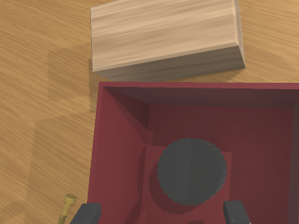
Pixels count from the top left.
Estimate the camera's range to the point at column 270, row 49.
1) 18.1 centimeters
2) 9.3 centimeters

1

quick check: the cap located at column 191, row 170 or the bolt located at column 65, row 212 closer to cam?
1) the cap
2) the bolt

1

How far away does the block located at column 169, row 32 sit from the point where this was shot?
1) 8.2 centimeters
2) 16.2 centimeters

2

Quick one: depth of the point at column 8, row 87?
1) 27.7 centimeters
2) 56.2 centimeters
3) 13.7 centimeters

1

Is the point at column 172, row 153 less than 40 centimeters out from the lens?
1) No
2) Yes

2

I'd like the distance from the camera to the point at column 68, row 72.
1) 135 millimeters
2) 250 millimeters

2

